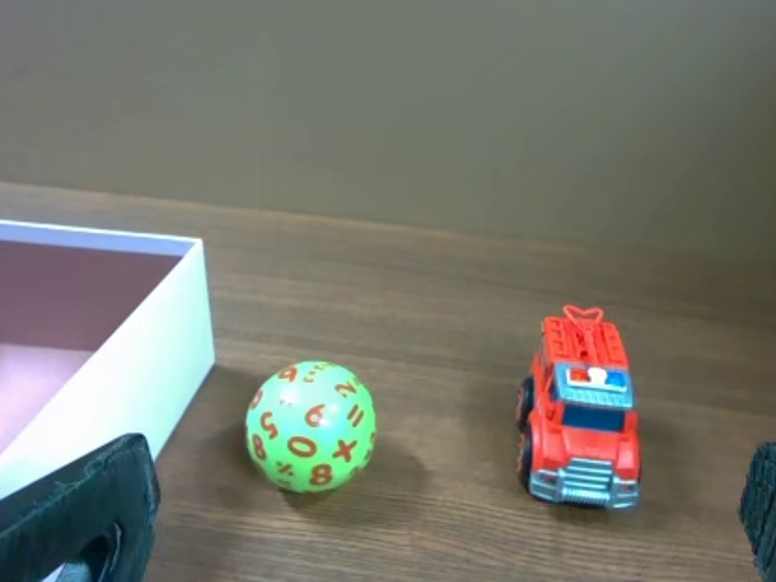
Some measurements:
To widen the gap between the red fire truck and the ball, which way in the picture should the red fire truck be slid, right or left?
Right

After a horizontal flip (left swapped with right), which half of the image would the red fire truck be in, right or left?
Left

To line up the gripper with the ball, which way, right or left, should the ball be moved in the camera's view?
Right

